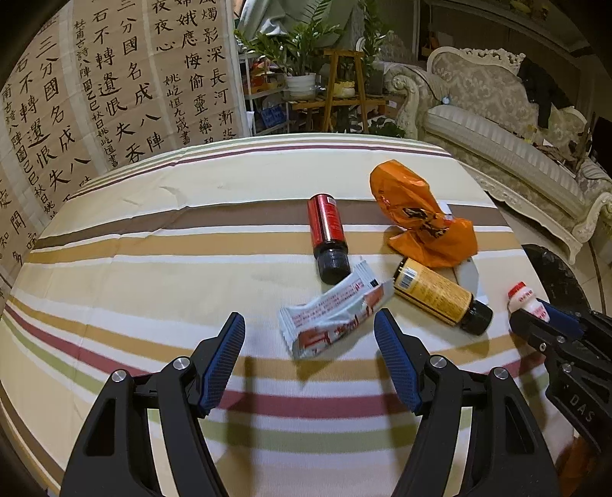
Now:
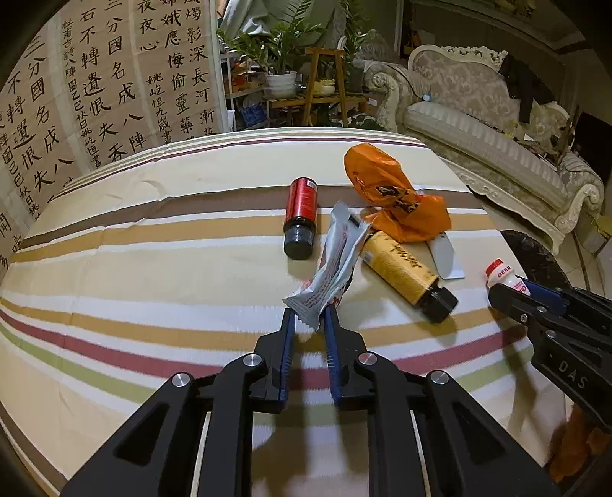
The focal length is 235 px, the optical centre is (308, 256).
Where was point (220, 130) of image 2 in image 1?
[240, 132]
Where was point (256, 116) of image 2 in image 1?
[276, 117]
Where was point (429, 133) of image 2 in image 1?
[449, 137]
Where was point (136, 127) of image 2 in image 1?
[153, 127]
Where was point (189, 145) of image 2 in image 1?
[208, 150]
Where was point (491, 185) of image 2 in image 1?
[510, 192]
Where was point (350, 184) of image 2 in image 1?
[372, 199]
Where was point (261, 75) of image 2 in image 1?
[280, 76]
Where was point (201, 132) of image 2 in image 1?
[220, 134]
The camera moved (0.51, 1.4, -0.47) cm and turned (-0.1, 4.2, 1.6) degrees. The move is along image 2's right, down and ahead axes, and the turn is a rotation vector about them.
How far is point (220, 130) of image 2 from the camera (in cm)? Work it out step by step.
Same point in image 1: (240, 132)
Lens distortion: too large to triangulate
Depth by eye: about 88.8 cm
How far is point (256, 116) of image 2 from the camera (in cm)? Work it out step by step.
Same point in image 1: (276, 117)
Lens distortion: too large to triangulate
Depth by eye: about 120.9 cm
